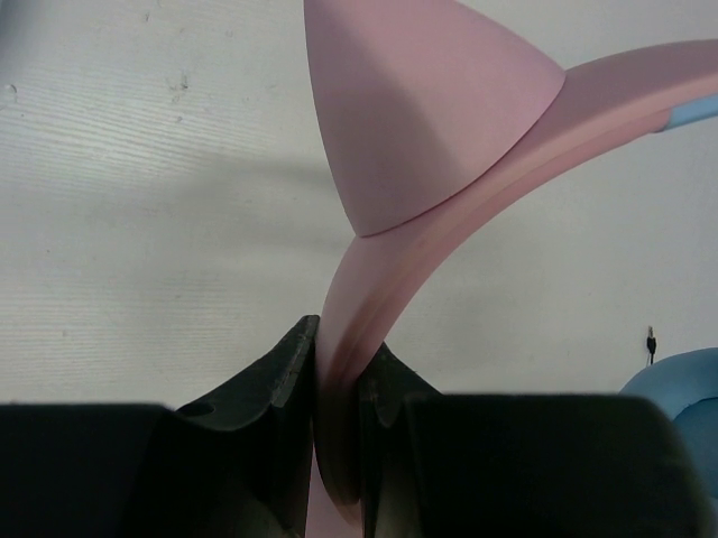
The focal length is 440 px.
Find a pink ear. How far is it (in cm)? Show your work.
Pixel: (427, 90)
Endpoints: (318, 120), (562, 83)
Apparent span = √((562 − 318)² + (120 − 83)²) = 247 px
Actual span ≈ 5.4 cm
Depth = focal length × actual span / apparent span = 440 × 5.4 / 247 = 9.6 cm
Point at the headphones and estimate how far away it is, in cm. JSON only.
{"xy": [450, 118], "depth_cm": 8.7}
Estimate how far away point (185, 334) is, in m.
0.322
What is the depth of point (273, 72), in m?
0.310
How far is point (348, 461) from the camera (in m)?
0.109
